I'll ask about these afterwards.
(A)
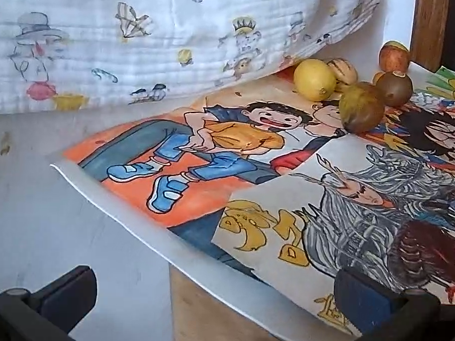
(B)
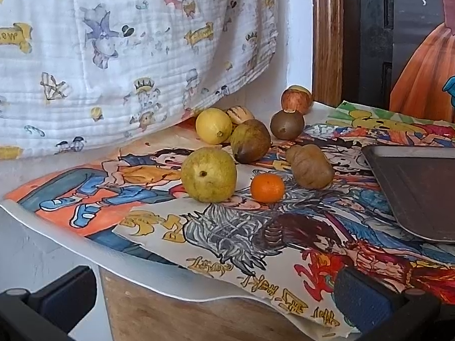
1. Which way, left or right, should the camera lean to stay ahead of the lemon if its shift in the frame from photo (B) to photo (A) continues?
right
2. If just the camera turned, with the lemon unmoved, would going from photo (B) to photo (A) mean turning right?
no
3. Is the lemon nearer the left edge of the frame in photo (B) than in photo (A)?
yes
